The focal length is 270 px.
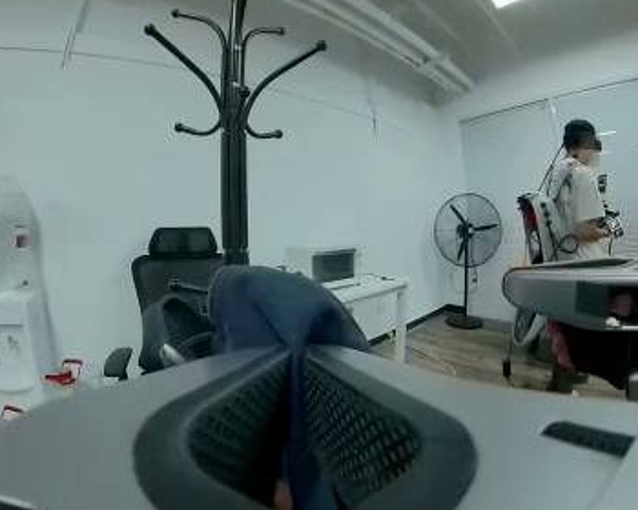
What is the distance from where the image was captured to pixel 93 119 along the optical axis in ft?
3.779

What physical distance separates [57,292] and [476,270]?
13.631 feet

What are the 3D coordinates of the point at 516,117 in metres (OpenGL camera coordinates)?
(2.532, 1.628, -2.829)

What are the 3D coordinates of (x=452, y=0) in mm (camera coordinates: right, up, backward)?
(1790, 3101, -2439)

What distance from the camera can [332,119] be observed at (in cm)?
230.9

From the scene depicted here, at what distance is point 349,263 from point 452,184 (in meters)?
2.585

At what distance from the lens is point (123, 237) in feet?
4.456

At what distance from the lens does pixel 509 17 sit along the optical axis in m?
2.485

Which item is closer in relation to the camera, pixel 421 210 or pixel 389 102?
pixel 389 102

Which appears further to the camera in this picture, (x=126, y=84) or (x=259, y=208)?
(x=259, y=208)

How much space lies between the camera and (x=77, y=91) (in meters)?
1.057

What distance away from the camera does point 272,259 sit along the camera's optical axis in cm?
201.8

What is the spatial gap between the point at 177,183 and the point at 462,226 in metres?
3.052

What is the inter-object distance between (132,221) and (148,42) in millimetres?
1186

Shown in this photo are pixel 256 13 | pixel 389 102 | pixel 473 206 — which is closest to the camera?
pixel 256 13

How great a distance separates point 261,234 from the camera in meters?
1.944

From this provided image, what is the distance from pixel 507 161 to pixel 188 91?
3589mm

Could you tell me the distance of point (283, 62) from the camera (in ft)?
6.349

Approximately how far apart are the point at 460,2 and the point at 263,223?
3.730 m

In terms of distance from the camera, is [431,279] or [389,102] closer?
[389,102]

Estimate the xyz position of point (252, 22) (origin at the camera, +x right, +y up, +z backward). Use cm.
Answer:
(-51.4, 187.0, -171.2)

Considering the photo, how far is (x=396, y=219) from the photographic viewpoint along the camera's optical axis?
2947 millimetres

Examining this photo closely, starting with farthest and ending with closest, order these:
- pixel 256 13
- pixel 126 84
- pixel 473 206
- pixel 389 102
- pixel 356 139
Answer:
pixel 473 206, pixel 389 102, pixel 356 139, pixel 256 13, pixel 126 84
